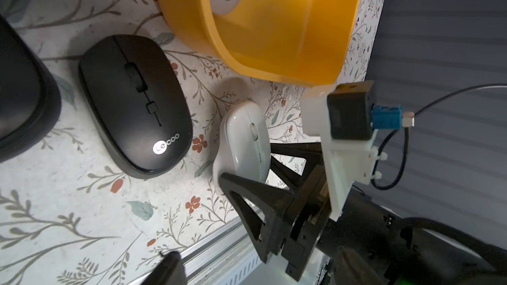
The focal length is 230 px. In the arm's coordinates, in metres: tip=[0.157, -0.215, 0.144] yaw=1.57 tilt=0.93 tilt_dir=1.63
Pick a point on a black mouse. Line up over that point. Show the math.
Black mouse: at (130, 83)
Going straight down, the gripper lands at: (132, 173)
Offset right in the image ≈ 0.011 m
Offset up in the image ≈ 0.054 m
Image right, in the arm's axes = (cos(yaw), sin(yaw)) = (cos(1.57), sin(1.57)) = (0.001, 1.000)
Image up, in the arm's axes = (-sin(yaw), cos(yaw)) = (-1.000, 0.001)
Move = offset right × image right + offset up × image up = 0.011 × (0.001, 1.000) + 0.054 × (-1.000, 0.001) = (-0.054, 0.011) m
Goal = tip + move = (0.157, -0.215) + (-0.054, 0.011) = (0.103, -0.204) m
Distance to move = √((-0.054)² + 0.011²) = 0.055 m
Lined up before moving (within 0.02 m)? 0.055 ≥ 0.02, so no
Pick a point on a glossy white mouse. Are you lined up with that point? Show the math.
Glossy white mouse: at (243, 152)
Going straight down, the gripper lands at: (132, 173)
Offset right in the image ≈ 0.084 m
Offset up in the image ≈ -0.014 m (measured parallel to the ground, though from here the point appears above the landing spot)
Image right, in the arm's axes = (cos(yaw), sin(yaw)) = (cos(1.57), sin(1.57)) = (0.001, 1.000)
Image up, in the arm's axes = (-sin(yaw), cos(yaw)) = (-1.000, 0.001)
Move = offset right × image right + offset up × image up = 0.084 × (0.001, 1.000) + (-0.014) × (-1.000, 0.001) = (0.014, 0.084) m
Goal = tip + move = (0.157, -0.215) + (0.014, 0.084) = (0.171, -0.131) m
Distance to move = √(0.014² + 0.084²) = 0.085 m
Lined up (within 0.02 m)? 0.085 ≥ 0.02, so no
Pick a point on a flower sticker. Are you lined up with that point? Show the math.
Flower sticker: at (191, 205)
Going straight down, the gripper lands at: (132, 173)
Offset right in the image ≈ 0.056 m
Offset up in the image ≈ -0.076 m
Image right, in the arm's axes = (cos(yaw), sin(yaw)) = (cos(1.57), sin(1.57)) = (0.001, 1.000)
Image up, in the arm's axes = (-sin(yaw), cos(yaw)) = (-1.000, 0.001)
Move = offset right × image right + offset up × image up = 0.056 × (0.001, 1.000) + (-0.076) × (-1.000, 0.001) = (0.076, 0.056) m
Goal = tip + move = (0.157, -0.215) + (0.076, 0.056) = (0.233, -0.159) m
Distance to move = √(0.076² + 0.056²) = 0.094 m
Lined up (within 0.02 m)? 0.094 ≥ 0.02, so no
